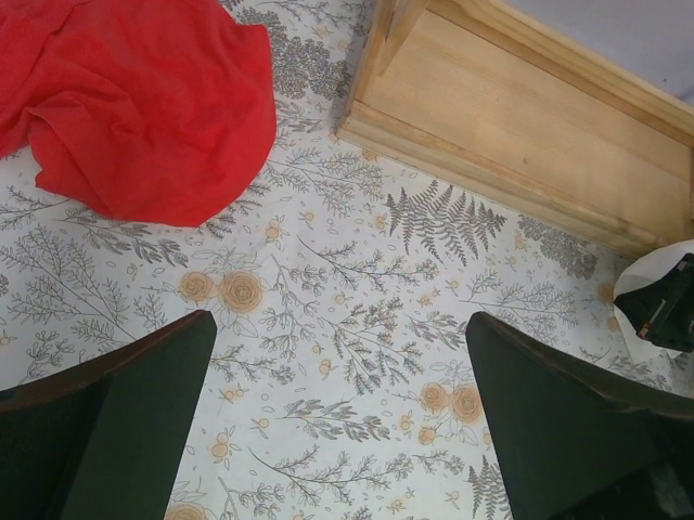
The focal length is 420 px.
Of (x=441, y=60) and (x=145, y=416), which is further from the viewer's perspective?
(x=441, y=60)

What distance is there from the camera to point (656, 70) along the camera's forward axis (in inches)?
25.82

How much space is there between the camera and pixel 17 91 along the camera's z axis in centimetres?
33.1

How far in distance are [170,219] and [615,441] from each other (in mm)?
371

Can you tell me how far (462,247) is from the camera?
0.48 meters

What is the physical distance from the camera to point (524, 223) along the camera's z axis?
517mm

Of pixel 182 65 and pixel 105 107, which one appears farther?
pixel 182 65

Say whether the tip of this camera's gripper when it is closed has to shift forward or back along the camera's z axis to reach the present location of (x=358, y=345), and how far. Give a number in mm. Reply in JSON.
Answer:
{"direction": "forward", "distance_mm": 269}

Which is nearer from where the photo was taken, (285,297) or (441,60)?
(285,297)

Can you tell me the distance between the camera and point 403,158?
46.8 centimetres

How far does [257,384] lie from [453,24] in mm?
497

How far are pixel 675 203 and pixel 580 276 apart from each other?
0.741 ft

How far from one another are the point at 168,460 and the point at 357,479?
1.053 ft

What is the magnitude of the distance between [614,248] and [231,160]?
48.9 cm

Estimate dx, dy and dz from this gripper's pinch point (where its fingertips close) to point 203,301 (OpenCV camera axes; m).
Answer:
(-0.128, 0.014, 0.231)

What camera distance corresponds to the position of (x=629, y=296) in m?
0.50

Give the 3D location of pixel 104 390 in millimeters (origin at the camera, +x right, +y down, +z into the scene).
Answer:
(-48, 25, 82)

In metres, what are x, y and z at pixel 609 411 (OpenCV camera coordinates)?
(0.043, 0.024, 0.069)

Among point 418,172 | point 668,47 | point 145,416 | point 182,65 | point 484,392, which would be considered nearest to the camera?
point 145,416

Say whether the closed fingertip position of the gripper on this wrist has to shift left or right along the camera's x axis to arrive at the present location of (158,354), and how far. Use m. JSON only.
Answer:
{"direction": "left", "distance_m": 0.044}

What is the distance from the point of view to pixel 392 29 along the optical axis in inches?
16.71

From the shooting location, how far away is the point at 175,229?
385 mm

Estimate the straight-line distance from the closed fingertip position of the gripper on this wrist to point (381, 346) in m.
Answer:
0.28

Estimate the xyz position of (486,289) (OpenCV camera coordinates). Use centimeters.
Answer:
(15.5, 2.7, 47.9)

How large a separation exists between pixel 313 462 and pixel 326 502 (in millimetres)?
37

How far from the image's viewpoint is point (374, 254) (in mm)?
444

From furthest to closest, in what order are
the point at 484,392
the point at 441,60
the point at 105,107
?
1. the point at 441,60
2. the point at 105,107
3. the point at 484,392
